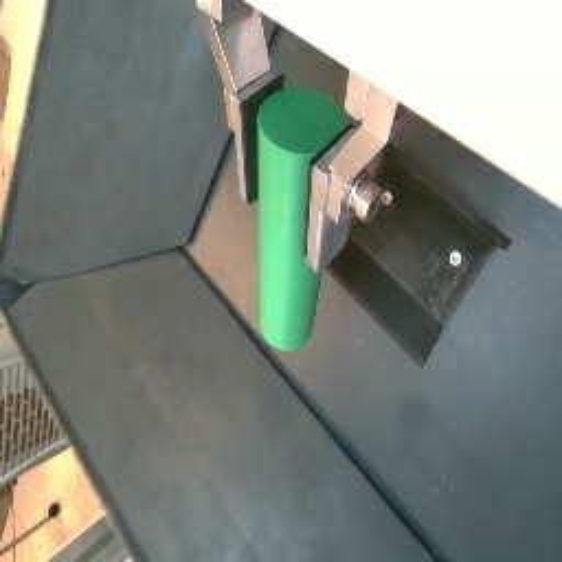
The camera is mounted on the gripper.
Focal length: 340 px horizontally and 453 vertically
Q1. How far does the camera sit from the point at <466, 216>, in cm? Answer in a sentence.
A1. In this image, the depth of the point at <466, 216> is roughly 26.4 cm.

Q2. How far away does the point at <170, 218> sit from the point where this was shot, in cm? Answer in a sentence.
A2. In camera coordinates, the point at <170, 218> has a depth of 44.7 cm.

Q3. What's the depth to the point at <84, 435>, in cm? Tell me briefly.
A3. The depth of the point at <84, 435> is 38.0 cm.

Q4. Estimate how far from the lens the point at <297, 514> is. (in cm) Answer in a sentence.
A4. Measured from the camera, the point at <297, 514> is 35.4 cm away.

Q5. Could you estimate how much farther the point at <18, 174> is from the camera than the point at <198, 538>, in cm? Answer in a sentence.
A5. How much farther the point at <18, 174> is than the point at <198, 538> from the camera: 5.5 cm.

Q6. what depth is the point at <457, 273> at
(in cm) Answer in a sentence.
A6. By my estimate, the point at <457, 273> is 31.5 cm from the camera.

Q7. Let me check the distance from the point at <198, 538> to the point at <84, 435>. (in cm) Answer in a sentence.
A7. From the point at <198, 538> to the point at <84, 435> it is 15.5 cm.

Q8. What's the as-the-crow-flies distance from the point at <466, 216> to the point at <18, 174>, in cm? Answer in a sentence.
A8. The segment joining the point at <466, 216> and the point at <18, 174> has a length of 47.3 cm.

